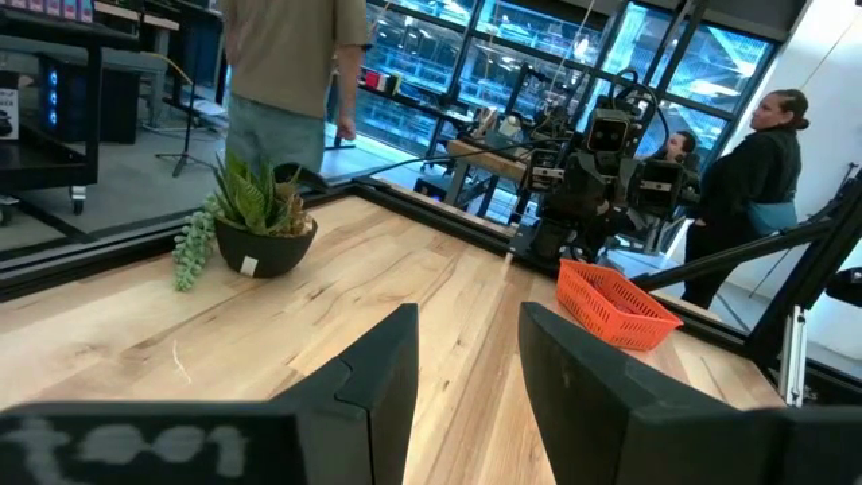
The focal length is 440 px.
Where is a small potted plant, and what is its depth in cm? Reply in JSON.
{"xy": [256, 217], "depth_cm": 40.4}
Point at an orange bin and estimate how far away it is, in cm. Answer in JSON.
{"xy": [617, 311], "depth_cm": 53.0}
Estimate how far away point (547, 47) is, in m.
3.64
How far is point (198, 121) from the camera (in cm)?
392.5
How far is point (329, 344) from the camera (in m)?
0.39
